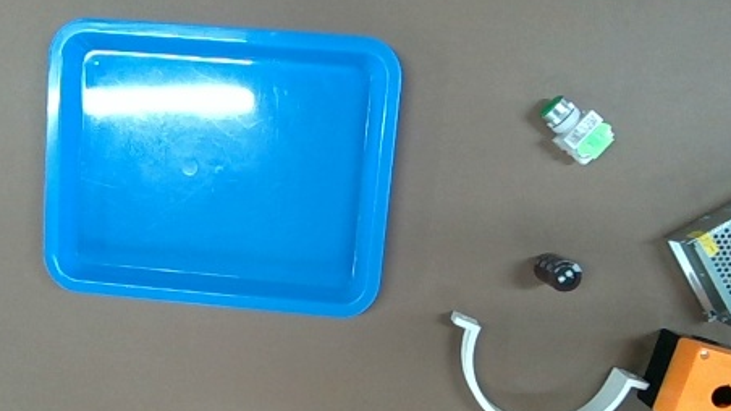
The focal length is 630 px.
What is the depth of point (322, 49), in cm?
57.7
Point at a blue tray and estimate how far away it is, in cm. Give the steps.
Pixel: (220, 157)
Endpoints: (48, 154), (390, 179)
Span in the image = sqrt((390 - 48)^2 + (179 - 154)^2) = 343 px
Real span ≈ 33.1 cm
Distance from the camera = focal length * real span / span in the image = 630 * 33.1 / 343 = 60.8 cm
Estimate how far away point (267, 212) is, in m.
0.628
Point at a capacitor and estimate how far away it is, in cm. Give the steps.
Pixel: (557, 271)
Endpoints: (536, 261), (579, 282)
Span in the image = sqrt((579 - 536)^2 + (282 - 261)^2) = 48 px
Real span ≈ 4.4 cm
Distance from the camera = focal length * real span / span in the image = 630 * 4.4 / 48 = 57.8 cm
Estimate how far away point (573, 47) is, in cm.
58.4
